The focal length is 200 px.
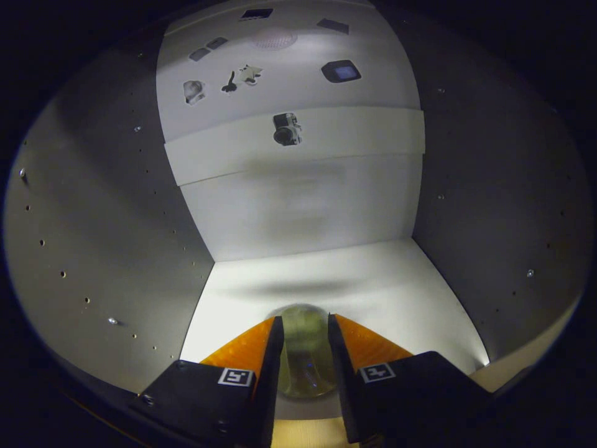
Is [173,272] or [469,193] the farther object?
[173,272]

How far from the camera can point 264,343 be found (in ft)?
0.313

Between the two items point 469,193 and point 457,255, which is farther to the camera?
point 457,255

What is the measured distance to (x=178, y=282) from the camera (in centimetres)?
21.7

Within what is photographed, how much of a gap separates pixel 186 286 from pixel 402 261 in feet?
0.993

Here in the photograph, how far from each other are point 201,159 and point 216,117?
6.4 cm

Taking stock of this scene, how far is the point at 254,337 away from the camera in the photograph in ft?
0.338

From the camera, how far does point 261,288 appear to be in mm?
261

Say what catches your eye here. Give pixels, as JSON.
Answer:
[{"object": "cabinet", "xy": [104, 236]}]

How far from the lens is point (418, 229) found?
28.1 centimetres

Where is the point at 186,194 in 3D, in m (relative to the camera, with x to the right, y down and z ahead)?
(-0.156, -0.049, 0.254)

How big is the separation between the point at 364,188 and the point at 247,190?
0.152 m

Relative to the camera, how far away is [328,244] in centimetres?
30.8

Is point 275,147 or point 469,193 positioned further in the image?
point 275,147

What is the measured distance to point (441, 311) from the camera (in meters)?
0.174

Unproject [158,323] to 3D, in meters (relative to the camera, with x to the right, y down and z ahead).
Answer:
(-0.153, 0.121, 0.157)

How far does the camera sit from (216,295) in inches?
10.07

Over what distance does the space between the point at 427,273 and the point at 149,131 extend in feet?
1.378
